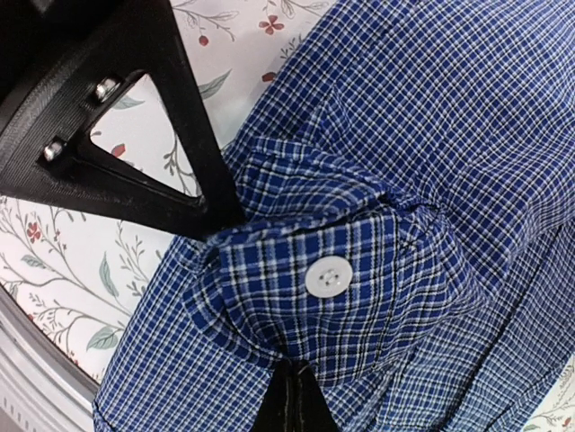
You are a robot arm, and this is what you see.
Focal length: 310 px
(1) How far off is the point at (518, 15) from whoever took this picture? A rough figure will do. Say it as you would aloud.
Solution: one hundred twenty-four millimetres
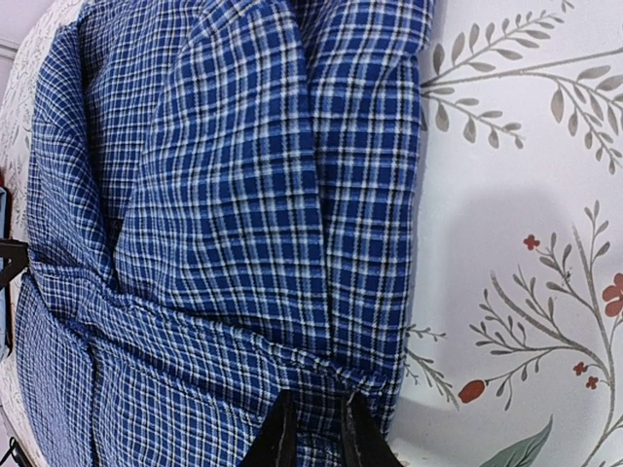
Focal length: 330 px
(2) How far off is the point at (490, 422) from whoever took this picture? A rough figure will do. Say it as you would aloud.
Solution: seventy-six millimetres
